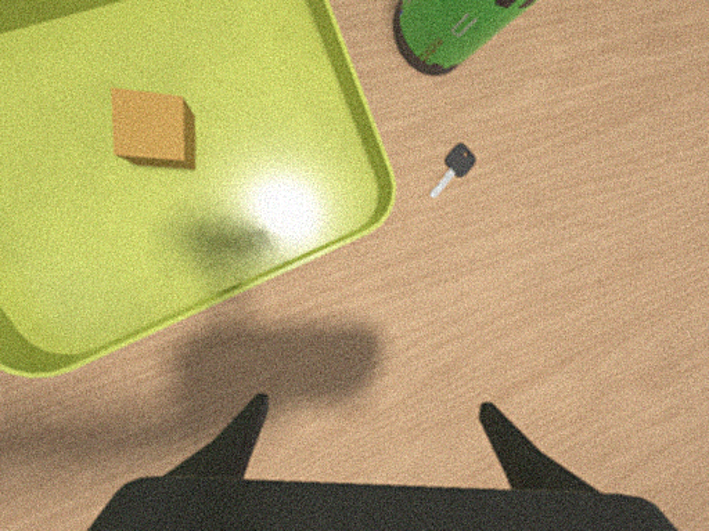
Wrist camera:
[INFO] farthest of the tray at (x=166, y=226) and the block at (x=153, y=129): tray
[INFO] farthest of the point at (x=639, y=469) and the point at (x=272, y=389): point at (x=639, y=469)
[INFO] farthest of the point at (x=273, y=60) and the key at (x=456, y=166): key at (x=456, y=166)
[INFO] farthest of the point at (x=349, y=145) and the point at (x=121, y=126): point at (x=349, y=145)
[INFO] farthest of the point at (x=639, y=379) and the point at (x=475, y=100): point at (x=639, y=379)
